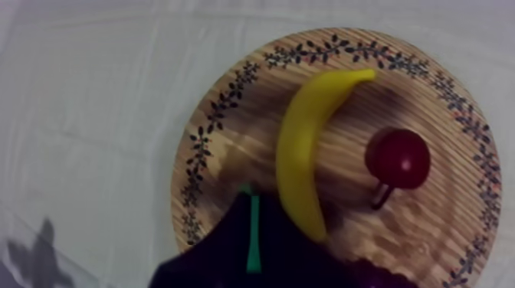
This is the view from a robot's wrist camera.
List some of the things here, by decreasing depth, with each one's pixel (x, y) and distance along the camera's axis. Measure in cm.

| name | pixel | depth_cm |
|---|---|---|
| yellow banana | [315, 102] | 22.7 |
| round wooden plate | [441, 233] | 22.0 |
| red cherry | [398, 158] | 20.0 |

